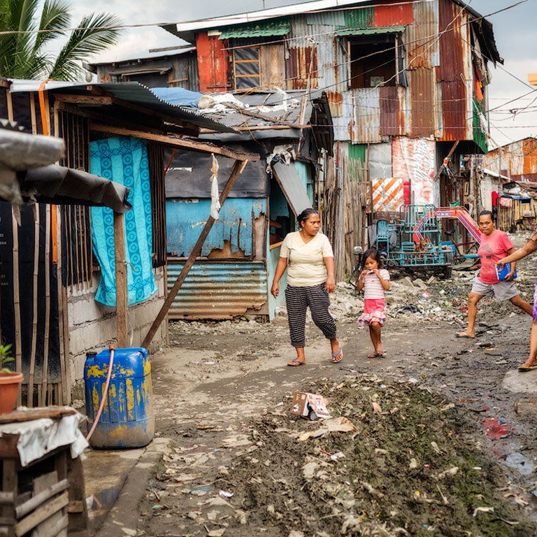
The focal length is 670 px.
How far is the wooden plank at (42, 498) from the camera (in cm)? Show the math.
Endpoints: (16, 513), (68, 480)
True size ≈ 30.0 cm
Size in the image = √((68 − 16)² + (513 − 480)²) = 62 px
Depth = focal length × true size ÷ size in the image = 670 × 30.0 ÷ 62 = 324.2 cm
